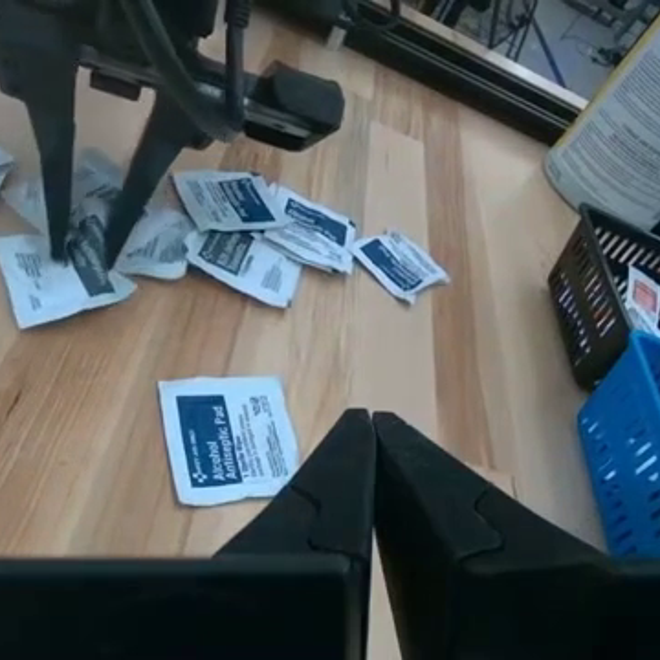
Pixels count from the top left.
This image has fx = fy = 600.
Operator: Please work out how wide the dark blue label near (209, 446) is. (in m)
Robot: 0.018 metres
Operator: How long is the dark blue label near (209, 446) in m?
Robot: 0.035 metres
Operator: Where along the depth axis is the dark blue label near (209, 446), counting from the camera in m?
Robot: 0.217 metres
